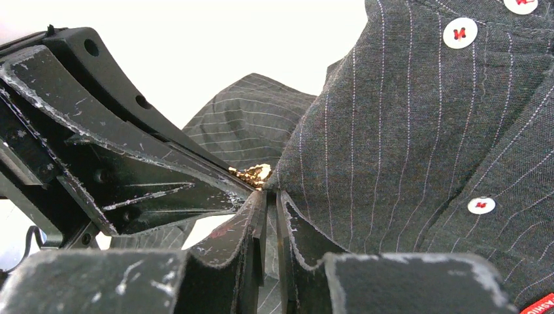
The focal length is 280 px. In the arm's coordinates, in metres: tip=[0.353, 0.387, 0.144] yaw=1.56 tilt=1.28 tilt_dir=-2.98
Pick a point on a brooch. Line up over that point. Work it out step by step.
Brooch: pixel (253, 174)
Spot straight below the gripper: (336, 225)
Gap right in the image ≈ -0.015 m
Gap up in the image ≈ 0.018 m
Image right, in the arm's axes = (cos(yaw), sin(yaw)) = (cos(1.56), sin(1.56)) = (0.011, 1.000)
Image up, in the arm's axes = (-sin(yaw), cos(yaw)) = (-1.000, 0.011)
Move = gap right × image right + gap up × image up = -0.015 × (0.011, 1.000) + 0.018 × (-1.000, 0.011) = (-0.018, -0.015) m
Target = tip + move = (0.353, 0.387) + (-0.018, -0.015) = (0.335, 0.372) m
Distance to move = √((-0.018)² + (-0.015)²) = 0.023 m
Already lined up (within 0.02 m)? 0.023 ≥ 0.02, so no
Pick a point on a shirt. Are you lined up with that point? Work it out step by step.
Shirt: pixel (406, 131)
Spot straight below the gripper: (336, 225)
Gap right in the image ≈ 0.070 m
Gap up in the image ≈ 0.029 m
Image right, in the arm's axes = (cos(yaw), sin(yaw)) = (cos(1.56), sin(1.56)) = (0.011, 1.000)
Image up, in the arm's axes = (-sin(yaw), cos(yaw)) = (-1.000, 0.011)
Move = gap right × image right + gap up × image up = 0.070 × (0.011, 1.000) + 0.029 × (-1.000, 0.011) = (-0.028, 0.070) m
Target = tip + move = (0.353, 0.387) + (-0.028, 0.070) = (0.325, 0.457) m
Distance to move = √((-0.028)² + 0.070²) = 0.075 m
Lined up (within 0.02 m)? 0.075 ≥ 0.02, so no
